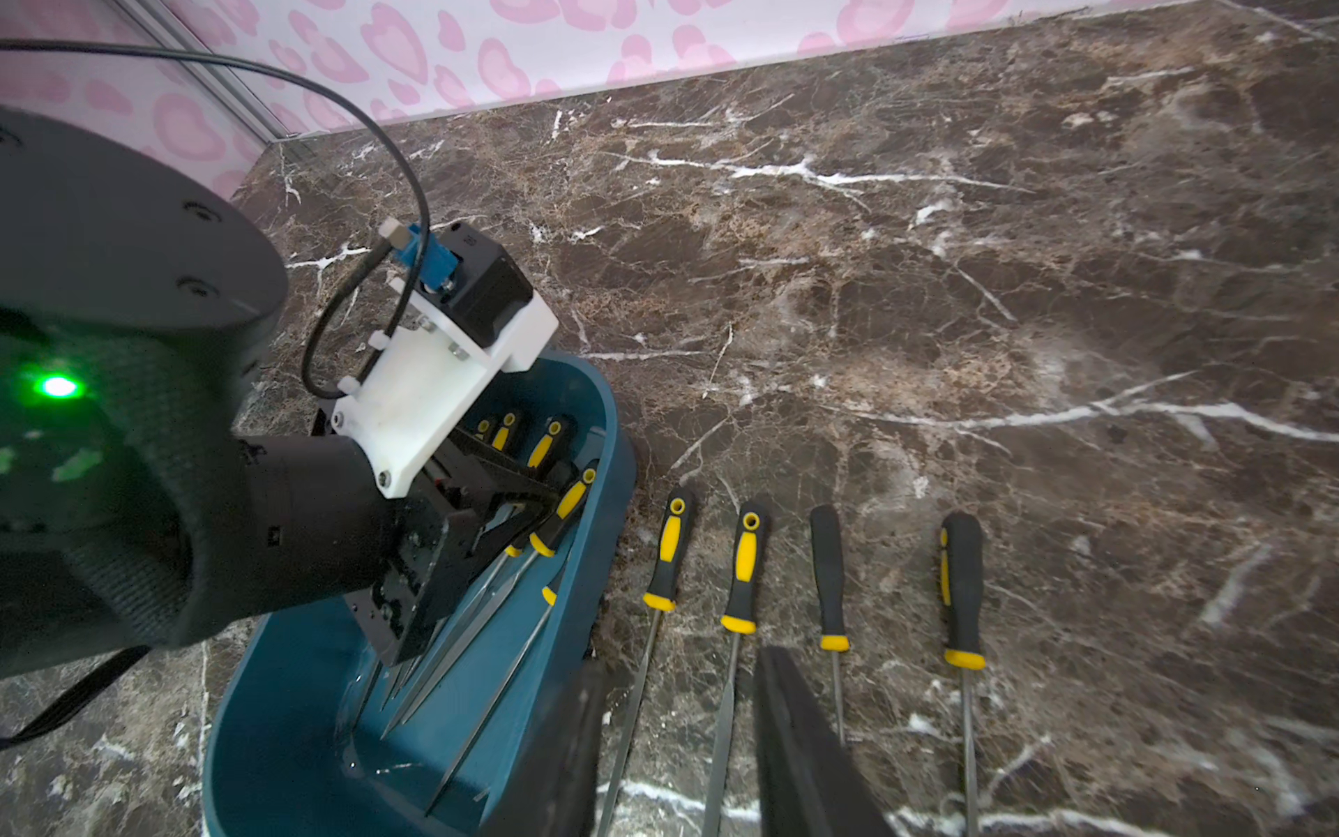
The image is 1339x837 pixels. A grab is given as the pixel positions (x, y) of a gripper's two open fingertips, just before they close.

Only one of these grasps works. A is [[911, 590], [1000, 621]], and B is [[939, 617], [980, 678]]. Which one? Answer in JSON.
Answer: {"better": "A", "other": "finger_hits_object"}

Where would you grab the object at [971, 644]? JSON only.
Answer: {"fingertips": [[913, 580], [1004, 598]]}

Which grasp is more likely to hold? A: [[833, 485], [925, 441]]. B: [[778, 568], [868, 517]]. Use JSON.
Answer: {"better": "B", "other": "misses"}

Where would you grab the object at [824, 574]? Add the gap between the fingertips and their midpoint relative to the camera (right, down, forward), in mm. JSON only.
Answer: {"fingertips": [[796, 602], [866, 603]], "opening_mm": 32, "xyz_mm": [81, 83, 229]}

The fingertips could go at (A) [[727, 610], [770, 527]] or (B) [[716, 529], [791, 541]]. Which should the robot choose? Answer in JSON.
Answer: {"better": "B", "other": "too_narrow"}

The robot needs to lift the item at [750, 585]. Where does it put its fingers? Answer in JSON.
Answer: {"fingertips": [[708, 591], [781, 607]]}

